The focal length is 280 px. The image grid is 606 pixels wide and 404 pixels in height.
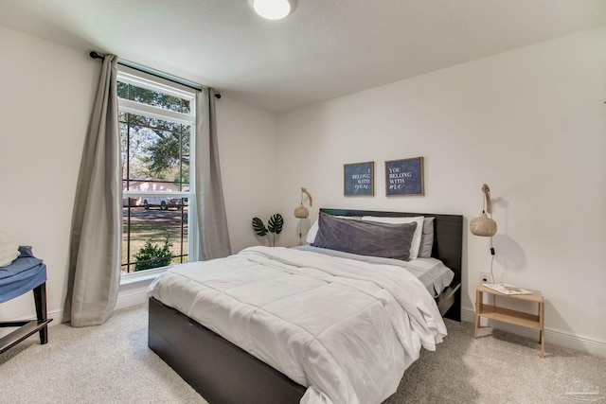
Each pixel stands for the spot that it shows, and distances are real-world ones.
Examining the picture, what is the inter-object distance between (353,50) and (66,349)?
3.31m

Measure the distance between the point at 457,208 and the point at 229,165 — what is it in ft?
9.09

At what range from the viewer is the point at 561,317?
2.21m

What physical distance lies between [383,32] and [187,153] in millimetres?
2518

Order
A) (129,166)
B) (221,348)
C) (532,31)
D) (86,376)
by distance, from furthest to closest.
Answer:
(129,166) → (532,31) → (86,376) → (221,348)

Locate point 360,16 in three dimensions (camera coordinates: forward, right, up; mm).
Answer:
(1978, 409, 1324)

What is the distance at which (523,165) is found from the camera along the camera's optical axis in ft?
7.70

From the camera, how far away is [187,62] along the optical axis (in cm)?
271

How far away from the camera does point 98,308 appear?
252 cm

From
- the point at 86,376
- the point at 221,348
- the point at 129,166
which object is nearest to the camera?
the point at 221,348

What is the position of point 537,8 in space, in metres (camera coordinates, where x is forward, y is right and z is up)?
(1.86, 1.57, 1.30)

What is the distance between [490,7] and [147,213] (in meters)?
3.57

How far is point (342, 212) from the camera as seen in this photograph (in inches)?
135

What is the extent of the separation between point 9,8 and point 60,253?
1.90 m

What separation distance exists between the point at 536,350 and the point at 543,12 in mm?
2448

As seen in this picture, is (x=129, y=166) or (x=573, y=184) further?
(x=129, y=166)

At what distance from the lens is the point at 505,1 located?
1806mm

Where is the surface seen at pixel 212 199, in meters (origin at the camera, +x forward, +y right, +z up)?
(3.40, -1.11, 0.03)

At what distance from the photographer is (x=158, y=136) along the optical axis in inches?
125

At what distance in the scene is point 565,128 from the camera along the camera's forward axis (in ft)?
7.16

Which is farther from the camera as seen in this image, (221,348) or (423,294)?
(423,294)

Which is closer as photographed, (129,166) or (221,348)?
(221,348)

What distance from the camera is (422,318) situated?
1.65 meters
